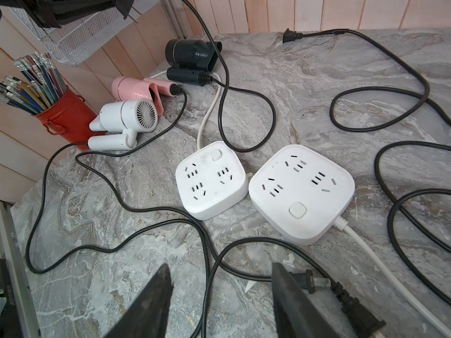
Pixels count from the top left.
1. how far is the white square power strip at (302, 189) in front of gripper along the direction its pointing
(Unit: metres) Answer in JSON.
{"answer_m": 0.123}
2. how far up or down should you move the gripper, in its own frame, to line up on the black plug at (366, 324) in metres? Answer in JSON. Count up as positive.
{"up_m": -0.088}
3. How much farther forward along the tool axis is the black plug at (366, 324) than the fingertips in metres? Answer in JSON.
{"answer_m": 0.022}
4. Is the black plug at (366, 324) to your left, gripper-wise? Answer in JSON.
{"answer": false}
